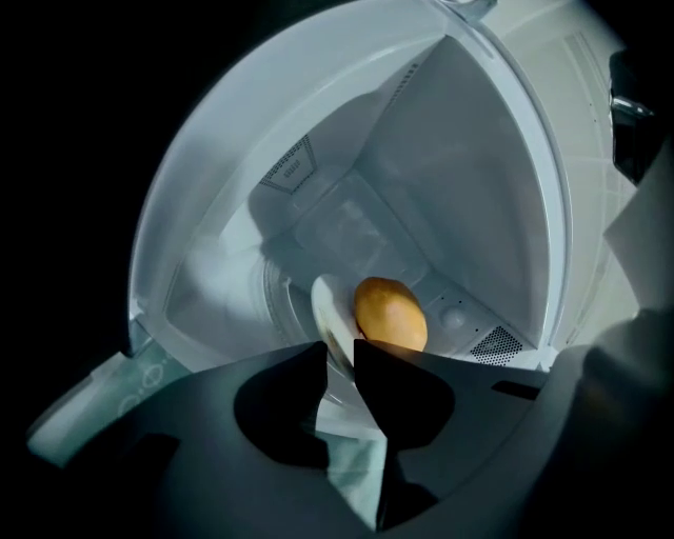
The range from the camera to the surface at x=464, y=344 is 17.9 cm.
